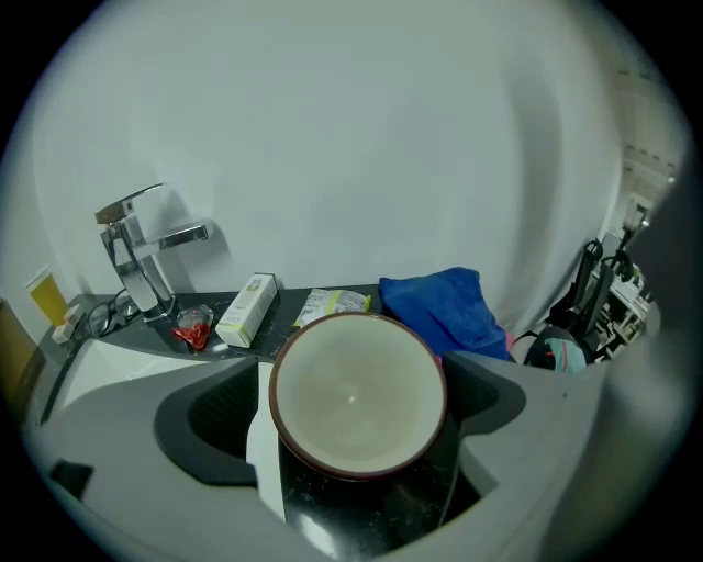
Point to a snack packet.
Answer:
[335, 304]

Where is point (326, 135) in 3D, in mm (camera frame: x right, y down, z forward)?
(-31, -163, 152)

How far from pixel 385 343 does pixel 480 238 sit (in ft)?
1.104

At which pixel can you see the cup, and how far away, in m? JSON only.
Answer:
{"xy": [357, 396], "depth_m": 0.084}

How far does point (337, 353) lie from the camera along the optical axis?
8.7 cm

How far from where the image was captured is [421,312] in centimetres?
16.8

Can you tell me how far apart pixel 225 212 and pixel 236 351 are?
0.167 metres

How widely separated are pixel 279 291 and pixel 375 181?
0.206 m

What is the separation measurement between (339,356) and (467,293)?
161 millimetres

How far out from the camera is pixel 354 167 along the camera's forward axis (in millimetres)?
180

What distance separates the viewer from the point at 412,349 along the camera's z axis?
8.7 centimetres

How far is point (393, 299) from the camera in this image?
197 millimetres

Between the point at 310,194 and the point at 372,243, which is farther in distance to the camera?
the point at 372,243

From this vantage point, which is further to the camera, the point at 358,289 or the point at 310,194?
the point at 358,289

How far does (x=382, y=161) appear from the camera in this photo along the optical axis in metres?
0.182

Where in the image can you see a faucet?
(137, 247)

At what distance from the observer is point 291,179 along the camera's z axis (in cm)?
17.1

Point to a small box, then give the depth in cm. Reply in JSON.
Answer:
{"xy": [247, 311], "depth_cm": 15.7}

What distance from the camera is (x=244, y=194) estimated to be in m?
0.165

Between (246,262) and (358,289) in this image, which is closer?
(246,262)

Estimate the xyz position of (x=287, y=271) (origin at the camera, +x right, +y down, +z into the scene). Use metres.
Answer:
(-0.099, -0.011, 0.234)
